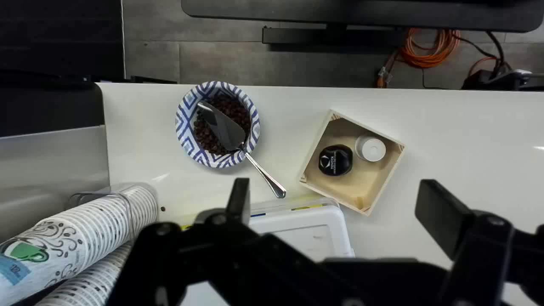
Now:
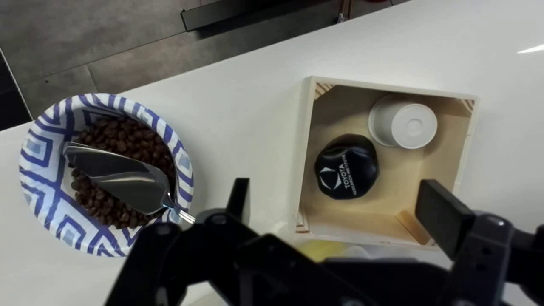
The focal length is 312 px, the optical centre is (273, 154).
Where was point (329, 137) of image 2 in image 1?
[332, 142]
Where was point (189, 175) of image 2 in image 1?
[257, 137]
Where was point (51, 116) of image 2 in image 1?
[204, 87]
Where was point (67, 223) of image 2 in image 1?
[187, 140]
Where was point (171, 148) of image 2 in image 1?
[253, 121]
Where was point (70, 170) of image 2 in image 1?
[196, 114]
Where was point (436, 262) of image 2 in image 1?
[368, 233]
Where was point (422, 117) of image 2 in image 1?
[378, 147]
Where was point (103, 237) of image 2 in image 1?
[201, 153]
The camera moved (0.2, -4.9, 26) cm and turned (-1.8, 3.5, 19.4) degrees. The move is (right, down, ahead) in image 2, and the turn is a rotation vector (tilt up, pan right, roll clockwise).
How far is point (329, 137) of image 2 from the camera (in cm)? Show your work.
In image 1: (332, 142)
Lens distortion: small
With the camera's turn undone = (332, 142) rotated by (1.8, -3.5, -19.4) degrees = (304, 117)
Parallax in x = 304 − 329 = -25 px
Pixels from centre = 304 − 273 = 31 px
Depth = (focal length × move right − pixels from centre × move ahead) ÷ parallax = (312 × 0.2 − 31 × 26) ÷ (-25) = (62.4 − 806) ÷ (-25) = -743.6 ÷ (-25) = 29.7 cm
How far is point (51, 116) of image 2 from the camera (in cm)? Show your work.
In image 1: (204, 87)
Lens distortion: small
With the camera's turn undone = (204, 87) rotated by (1.8, -3.5, -19.4) degrees = (163, 106)
Parallax in x = 163 − 51 = 112 px
Pixels from centre = 163 − 273 = -110 px
Depth = (focal length × move right − pixels from centre × move ahead) ÷ parallax = (312 × 0.2 − (-110) × 26) ÷ 112 = (62.4 − (-2860)) ÷ 112 = 2922.4 ÷ 112 = 26.1 cm
